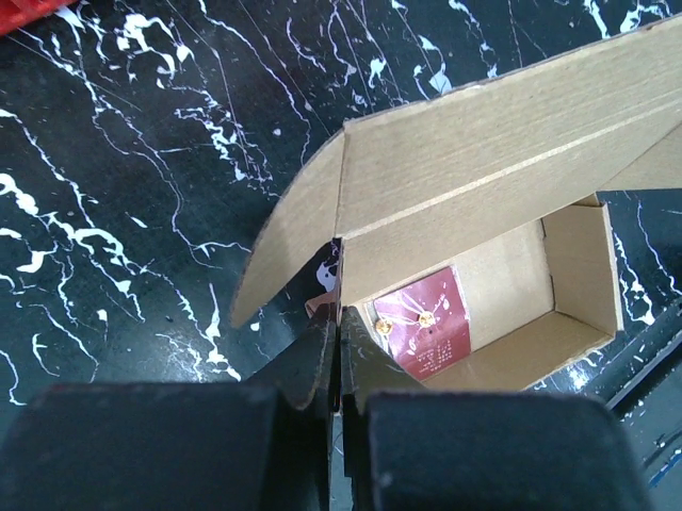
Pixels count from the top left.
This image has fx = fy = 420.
Distance of pixel (x=551, y=390) from camera < 20 cm?
No
From this vantage point, how far off is pixel (x=609, y=170)? Answer in cm. Digits only.
20
Tell me if pixel (x=41, y=76) is nearer to the camera than 40 cm.
Yes
In this picture, how far from the camera is pixel (x=230, y=376)? Answer in cm. Digits only.
26
Camera-to-pixel (x=304, y=135) range? Answer in cm. Digits only.
27
How far does pixel (x=377, y=366) lie from the point of view of this shot? Answer in cm. Digits only.
9
distance from camera to pixel (x=109, y=229)? Answer in cm. Digits only.
25
